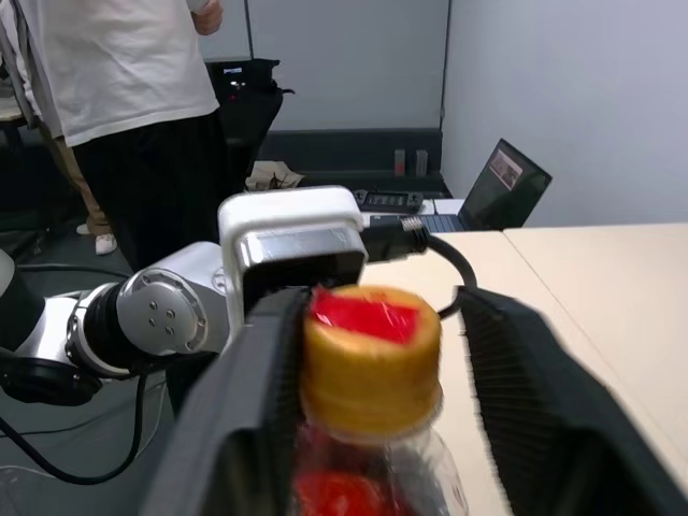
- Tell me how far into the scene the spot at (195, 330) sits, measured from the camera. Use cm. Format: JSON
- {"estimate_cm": 25.1}
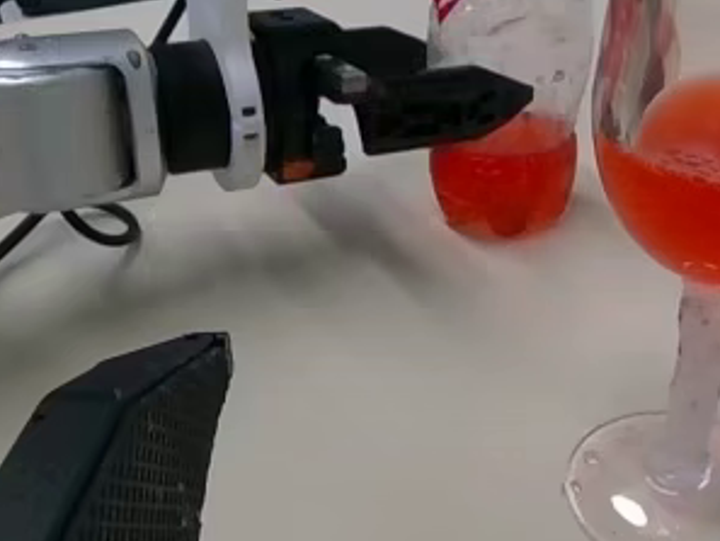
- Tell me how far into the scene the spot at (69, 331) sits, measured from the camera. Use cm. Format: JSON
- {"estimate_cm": 36.2}
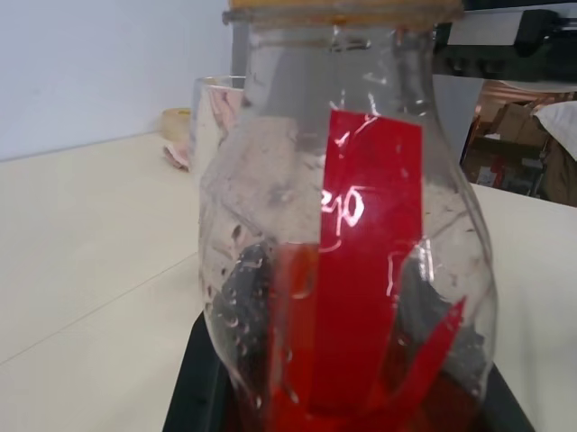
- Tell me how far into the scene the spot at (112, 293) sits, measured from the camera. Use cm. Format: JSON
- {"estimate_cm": 29.0}
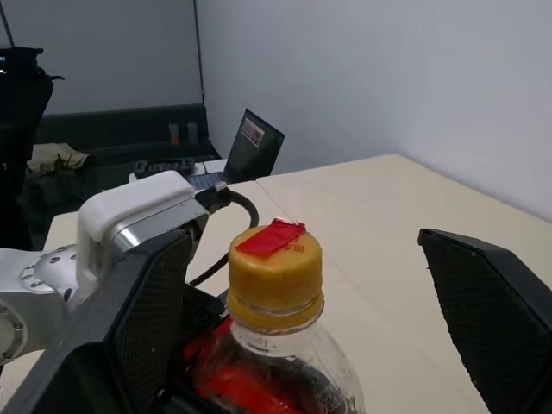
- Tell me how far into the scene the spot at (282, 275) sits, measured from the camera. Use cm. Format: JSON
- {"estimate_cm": 8.8}
